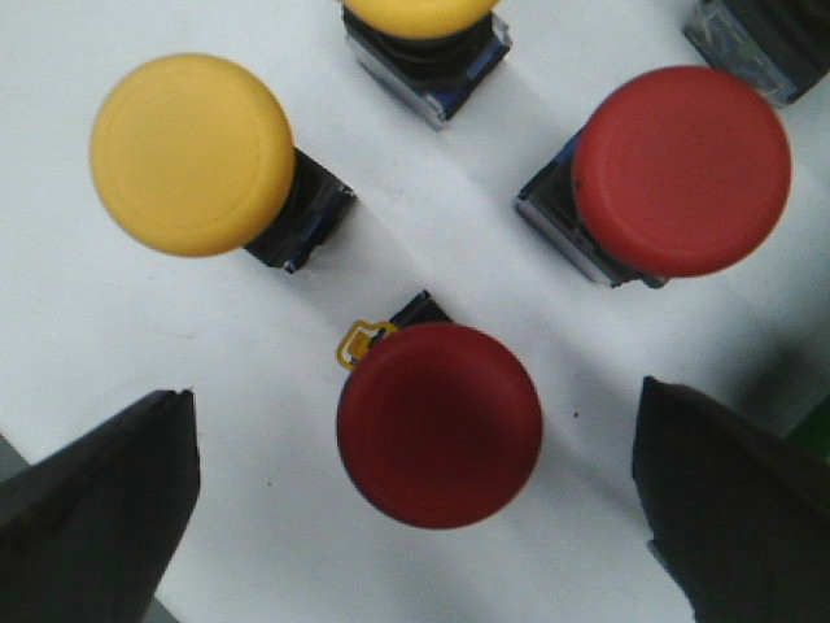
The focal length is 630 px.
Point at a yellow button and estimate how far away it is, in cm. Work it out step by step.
Location: (191, 152)
Edge pixels: (91, 155), (293, 155)
Apparent span = 293 - 91 = 202 px
Physical span ~ 3.7 cm
Distance = focal length * physical span / apparent span = 630 * 3.7 / 202 = 11.5 cm
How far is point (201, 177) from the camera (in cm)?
11.7
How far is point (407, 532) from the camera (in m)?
0.191
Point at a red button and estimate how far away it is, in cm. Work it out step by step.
Location: (438, 414)
Edge pixels: (337, 425), (541, 425)
Apparent span = 541 - 337 = 204 px
Physical span ~ 3.8 cm
Distance = focal length * physical span / apparent span = 630 * 3.8 / 204 = 11.7 cm
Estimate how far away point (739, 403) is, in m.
0.186
